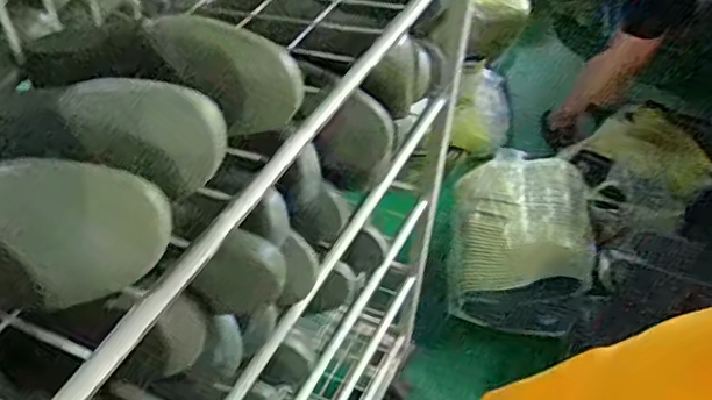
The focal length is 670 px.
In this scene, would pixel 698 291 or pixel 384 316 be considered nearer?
pixel 384 316

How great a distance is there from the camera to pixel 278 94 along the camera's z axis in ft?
1.840

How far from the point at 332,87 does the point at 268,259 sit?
0.218 m

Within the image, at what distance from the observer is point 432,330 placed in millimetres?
1737

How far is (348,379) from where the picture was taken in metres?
1.258

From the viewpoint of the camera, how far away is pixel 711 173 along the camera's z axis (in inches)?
81.37

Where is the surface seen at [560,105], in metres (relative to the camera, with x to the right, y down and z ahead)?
(0.759, -0.352, 2.495)

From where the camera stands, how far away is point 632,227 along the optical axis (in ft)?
6.482

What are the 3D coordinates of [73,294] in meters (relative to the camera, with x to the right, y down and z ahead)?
(-0.190, 0.064, 0.452)

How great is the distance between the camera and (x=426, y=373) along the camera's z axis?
170.1 centimetres

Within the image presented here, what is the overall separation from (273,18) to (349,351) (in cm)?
70.0

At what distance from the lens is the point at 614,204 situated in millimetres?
2036

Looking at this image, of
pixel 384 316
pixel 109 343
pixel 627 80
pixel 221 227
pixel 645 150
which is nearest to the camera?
pixel 109 343

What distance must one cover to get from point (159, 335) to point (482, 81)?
2080 millimetres

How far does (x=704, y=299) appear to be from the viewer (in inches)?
72.48

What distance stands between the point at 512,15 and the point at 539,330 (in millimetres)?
1473

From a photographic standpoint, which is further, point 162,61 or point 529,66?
point 529,66

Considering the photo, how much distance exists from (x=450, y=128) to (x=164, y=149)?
5.947ft

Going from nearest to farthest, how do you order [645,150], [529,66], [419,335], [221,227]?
[221,227] < [419,335] < [645,150] < [529,66]

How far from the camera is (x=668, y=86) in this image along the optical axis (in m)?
2.382

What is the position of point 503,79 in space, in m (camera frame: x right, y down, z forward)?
(0.550, -0.450, 2.508)

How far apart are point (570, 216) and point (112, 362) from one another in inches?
56.90

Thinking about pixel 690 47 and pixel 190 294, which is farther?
pixel 690 47
